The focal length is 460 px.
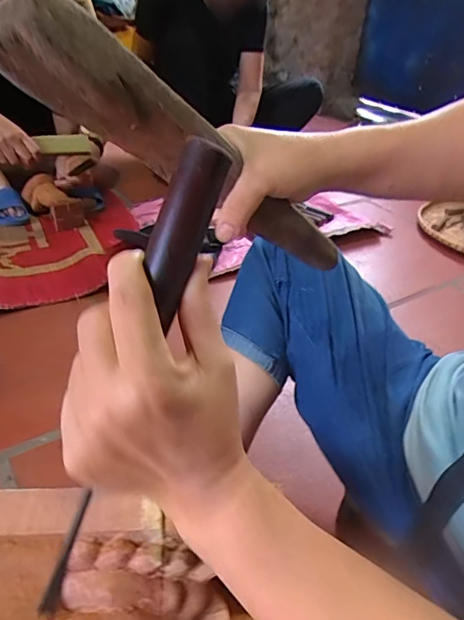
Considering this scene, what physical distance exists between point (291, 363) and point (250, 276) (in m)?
0.118

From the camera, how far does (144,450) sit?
203mm

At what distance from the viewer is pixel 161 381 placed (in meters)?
0.197

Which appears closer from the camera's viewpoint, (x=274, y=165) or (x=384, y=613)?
(x=384, y=613)

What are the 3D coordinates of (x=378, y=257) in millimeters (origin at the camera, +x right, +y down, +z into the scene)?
(391, -134, 1229)

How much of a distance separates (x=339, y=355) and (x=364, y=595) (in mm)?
307

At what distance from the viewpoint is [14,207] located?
1227 mm

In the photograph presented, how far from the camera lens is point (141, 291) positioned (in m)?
0.211

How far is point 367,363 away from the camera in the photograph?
0.490m

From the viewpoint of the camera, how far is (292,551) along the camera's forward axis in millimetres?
219

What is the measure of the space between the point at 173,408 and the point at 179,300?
5.8 centimetres

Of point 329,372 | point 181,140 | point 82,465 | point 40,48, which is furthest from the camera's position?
point 329,372

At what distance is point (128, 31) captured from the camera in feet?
6.404

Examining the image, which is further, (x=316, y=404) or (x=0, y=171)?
(x=0, y=171)

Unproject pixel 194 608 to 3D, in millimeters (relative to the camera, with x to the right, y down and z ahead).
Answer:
(-27, 213, 314)

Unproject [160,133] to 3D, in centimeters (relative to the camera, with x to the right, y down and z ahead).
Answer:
(-4.3, -10.5, 29.3)

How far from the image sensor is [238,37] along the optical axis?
1344 millimetres

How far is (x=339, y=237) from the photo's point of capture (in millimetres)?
1236

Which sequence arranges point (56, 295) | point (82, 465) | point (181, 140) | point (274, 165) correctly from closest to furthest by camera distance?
point (82, 465) → point (181, 140) → point (274, 165) → point (56, 295)

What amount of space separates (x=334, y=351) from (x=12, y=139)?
2.711ft

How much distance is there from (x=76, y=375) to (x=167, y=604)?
19.4 centimetres

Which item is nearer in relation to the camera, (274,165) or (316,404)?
(274,165)

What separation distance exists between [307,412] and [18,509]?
334 mm
